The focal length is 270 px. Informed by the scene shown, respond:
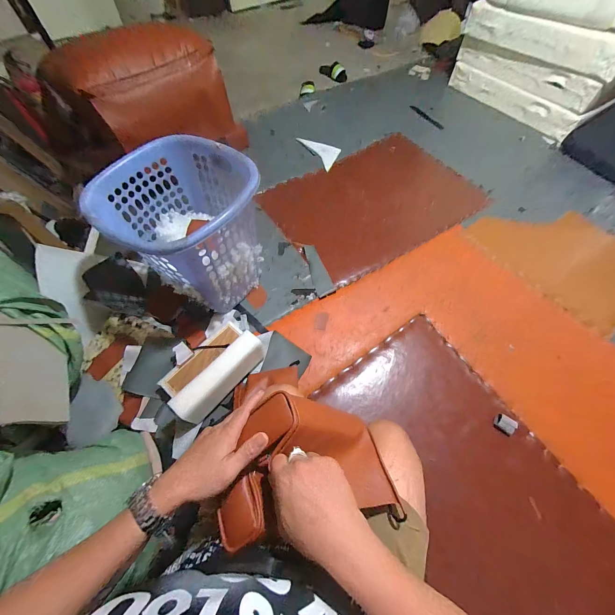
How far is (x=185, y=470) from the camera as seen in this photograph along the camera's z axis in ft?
1.119

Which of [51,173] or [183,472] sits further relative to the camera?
[51,173]

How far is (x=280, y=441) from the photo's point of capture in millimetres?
368

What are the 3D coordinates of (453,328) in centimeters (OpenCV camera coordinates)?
(51.8, 7.6, 94.3)

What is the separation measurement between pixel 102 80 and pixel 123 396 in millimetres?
1046

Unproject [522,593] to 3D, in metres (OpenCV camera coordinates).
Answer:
(0.484, 0.645, 0.598)

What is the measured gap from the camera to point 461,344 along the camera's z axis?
2.996 ft

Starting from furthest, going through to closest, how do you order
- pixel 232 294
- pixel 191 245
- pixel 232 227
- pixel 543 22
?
pixel 543 22 > pixel 232 294 > pixel 232 227 > pixel 191 245

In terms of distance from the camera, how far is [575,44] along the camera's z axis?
1.178 m

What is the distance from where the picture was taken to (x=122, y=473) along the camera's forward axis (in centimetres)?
60.9

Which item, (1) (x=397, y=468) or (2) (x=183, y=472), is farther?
(1) (x=397, y=468)

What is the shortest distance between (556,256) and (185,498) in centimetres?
148.9

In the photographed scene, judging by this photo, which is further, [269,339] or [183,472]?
[269,339]

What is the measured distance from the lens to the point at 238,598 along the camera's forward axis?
23.6 centimetres

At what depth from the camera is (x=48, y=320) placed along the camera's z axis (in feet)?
2.207

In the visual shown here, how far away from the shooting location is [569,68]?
1220 mm

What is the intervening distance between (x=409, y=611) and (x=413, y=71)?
2.426 metres

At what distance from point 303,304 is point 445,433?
0.598 metres

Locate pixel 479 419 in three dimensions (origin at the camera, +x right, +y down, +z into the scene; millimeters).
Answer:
(498, 326, 769)

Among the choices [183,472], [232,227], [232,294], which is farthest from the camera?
[232,294]

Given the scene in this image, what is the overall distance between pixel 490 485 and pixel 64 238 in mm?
1920

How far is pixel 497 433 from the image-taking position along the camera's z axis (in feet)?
2.475

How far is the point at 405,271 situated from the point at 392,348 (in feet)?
1.087
